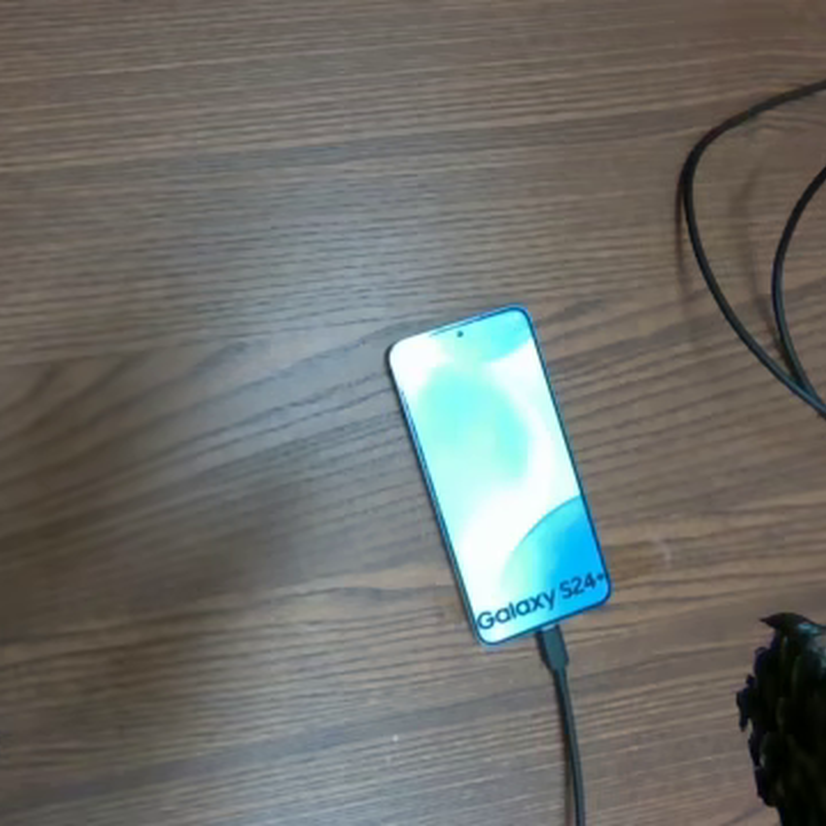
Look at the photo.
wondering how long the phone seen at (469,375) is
Around 15.8 cm

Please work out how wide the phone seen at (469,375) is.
Around 7.4 cm

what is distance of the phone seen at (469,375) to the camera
Around 36.9 cm

